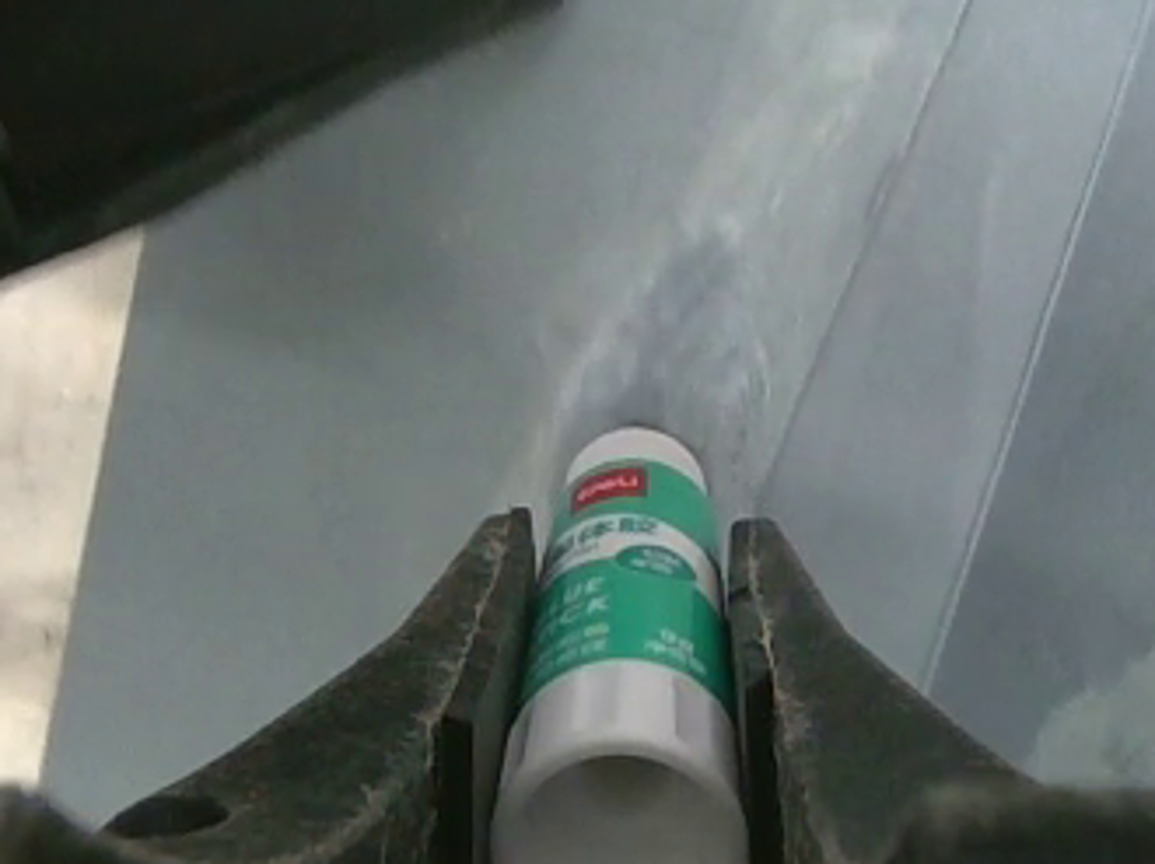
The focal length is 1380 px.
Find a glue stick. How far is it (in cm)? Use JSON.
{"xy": [617, 827], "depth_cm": 10.0}
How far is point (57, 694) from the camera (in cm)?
18.6
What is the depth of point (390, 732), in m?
0.089
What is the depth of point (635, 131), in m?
0.165
